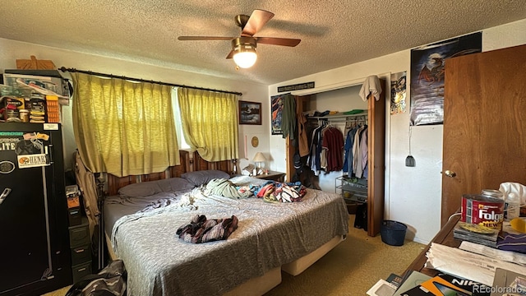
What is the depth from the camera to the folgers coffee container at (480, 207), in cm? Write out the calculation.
Opposite edges: (460, 209), (504, 209)
Physical size across the view ≈ 18.4 cm
Size in the image = 504 - 460 = 44 px
Focal length ≈ 230 px
Depth = focal length * physical size / size in the image = 230 * 18.4 / 44 = 96.2 cm
